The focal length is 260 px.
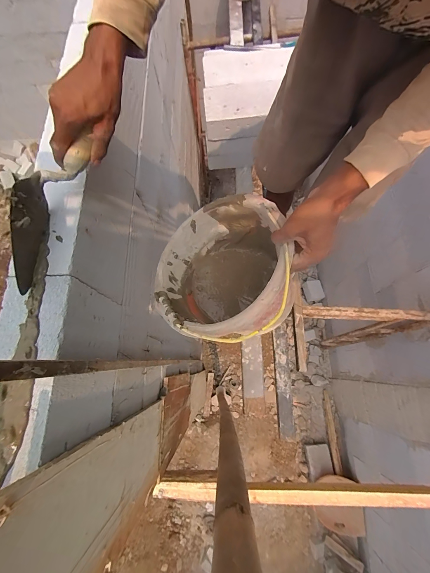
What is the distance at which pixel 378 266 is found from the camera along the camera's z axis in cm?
196.5

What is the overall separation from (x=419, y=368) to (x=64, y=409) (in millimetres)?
1826

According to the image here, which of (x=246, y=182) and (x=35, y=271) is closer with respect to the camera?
(x=35, y=271)

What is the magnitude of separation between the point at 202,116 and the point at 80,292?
2.618 metres

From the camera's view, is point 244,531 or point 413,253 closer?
point 244,531

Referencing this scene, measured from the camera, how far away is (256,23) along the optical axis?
1.936 m

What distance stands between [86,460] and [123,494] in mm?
215

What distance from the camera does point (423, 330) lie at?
57.03 inches

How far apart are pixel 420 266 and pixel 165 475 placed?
65.48 inches

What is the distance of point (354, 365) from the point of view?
2224mm

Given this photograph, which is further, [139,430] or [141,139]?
[141,139]

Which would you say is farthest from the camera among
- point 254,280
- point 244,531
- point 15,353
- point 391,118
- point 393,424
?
point 393,424

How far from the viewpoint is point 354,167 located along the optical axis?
0.323 meters

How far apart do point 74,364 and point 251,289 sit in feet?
1.254

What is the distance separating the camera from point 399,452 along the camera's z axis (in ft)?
5.563

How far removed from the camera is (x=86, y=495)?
386 millimetres

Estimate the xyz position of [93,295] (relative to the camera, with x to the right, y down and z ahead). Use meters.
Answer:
(-0.215, 0.016, 0.455)

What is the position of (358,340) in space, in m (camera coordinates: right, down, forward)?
(1.154, 0.437, 2.064)

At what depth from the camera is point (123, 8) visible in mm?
321

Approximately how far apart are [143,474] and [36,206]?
0.666 meters

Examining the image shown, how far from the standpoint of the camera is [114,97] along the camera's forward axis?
359mm

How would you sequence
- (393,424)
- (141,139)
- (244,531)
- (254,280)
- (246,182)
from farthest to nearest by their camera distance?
(393,424) → (246,182) → (141,139) → (254,280) → (244,531)

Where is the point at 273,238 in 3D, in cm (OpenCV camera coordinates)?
(8.9, -7.2, 38.9)
